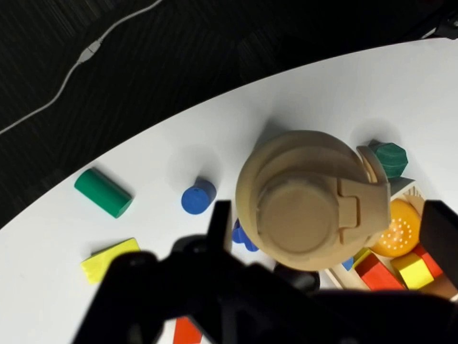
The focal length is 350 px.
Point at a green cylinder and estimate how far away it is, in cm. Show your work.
Position in the image: (96, 187)
Opposite edges: (81, 175), (126, 208)
Size in pixels = √((126 - 81)² + (208 - 175)²) = 56 px
Physical size ≈ 6.4 cm
Depth = focal length × physical size / size in pixels = 350 × 6.4 / 56 = 40.0 cm
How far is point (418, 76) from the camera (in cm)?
41.5
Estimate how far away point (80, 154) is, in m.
1.208
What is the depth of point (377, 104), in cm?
41.8
